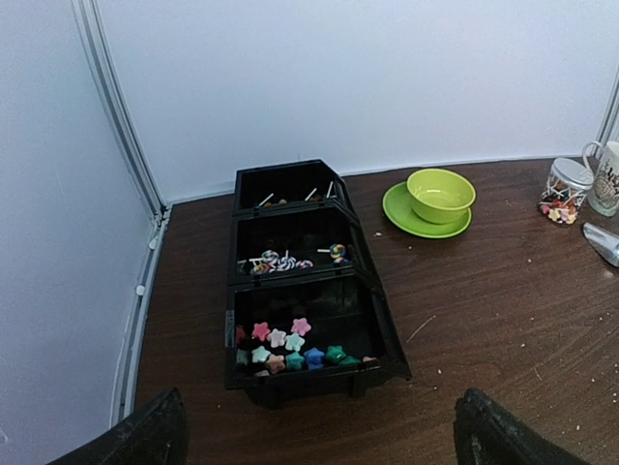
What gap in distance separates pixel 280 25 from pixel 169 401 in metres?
0.546

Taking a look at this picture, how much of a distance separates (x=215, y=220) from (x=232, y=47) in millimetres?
303

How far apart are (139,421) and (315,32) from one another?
564 mm

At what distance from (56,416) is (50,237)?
8.16 inches

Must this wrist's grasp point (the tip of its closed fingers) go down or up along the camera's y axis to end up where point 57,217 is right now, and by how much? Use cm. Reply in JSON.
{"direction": "up", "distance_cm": 8.5}

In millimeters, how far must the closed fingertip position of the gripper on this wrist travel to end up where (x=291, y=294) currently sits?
272

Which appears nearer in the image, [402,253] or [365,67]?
[402,253]

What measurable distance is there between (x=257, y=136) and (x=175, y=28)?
0.252m

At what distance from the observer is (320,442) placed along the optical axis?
11.51 inches

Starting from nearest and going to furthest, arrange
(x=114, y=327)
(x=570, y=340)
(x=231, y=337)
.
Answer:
(x=231, y=337) → (x=570, y=340) → (x=114, y=327)

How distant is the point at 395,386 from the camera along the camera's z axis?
33.1 centimetres

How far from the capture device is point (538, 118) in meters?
0.622

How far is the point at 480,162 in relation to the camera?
0.650m

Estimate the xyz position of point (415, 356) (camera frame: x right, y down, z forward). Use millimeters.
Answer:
(115, 134, 355)

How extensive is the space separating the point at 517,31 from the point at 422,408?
695mm

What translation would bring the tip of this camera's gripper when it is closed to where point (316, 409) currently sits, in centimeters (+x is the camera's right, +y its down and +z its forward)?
(-0.2, 12.6, 22.6)

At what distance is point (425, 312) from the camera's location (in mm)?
398

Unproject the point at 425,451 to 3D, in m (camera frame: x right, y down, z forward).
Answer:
(0.110, 0.213, 0.273)

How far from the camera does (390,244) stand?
19.22 inches

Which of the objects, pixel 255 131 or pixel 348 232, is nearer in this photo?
pixel 348 232

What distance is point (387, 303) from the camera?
373 mm

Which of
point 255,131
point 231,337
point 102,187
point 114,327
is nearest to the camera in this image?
point 231,337

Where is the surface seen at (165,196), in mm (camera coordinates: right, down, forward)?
(-319, -98, 631)

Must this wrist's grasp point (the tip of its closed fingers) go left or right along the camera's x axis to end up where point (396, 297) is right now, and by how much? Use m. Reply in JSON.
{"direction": "right", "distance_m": 0.103}

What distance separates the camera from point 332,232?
47.0 centimetres

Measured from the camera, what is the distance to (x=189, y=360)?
36.6 centimetres

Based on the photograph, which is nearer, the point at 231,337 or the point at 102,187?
the point at 231,337
